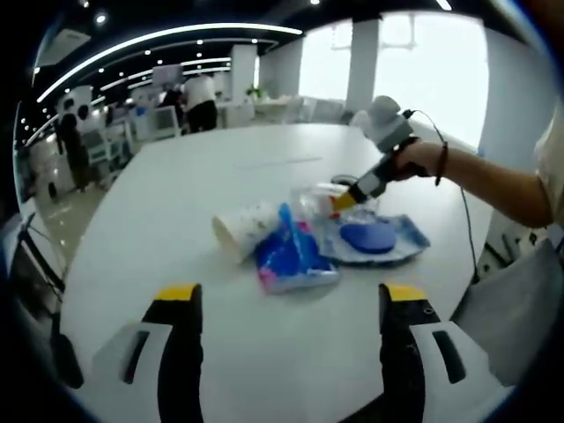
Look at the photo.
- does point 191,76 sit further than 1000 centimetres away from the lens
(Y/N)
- N
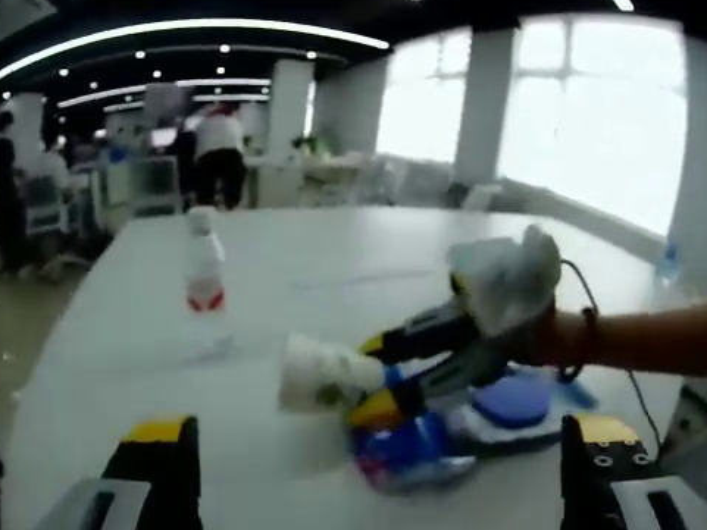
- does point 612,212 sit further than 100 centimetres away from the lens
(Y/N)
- Y
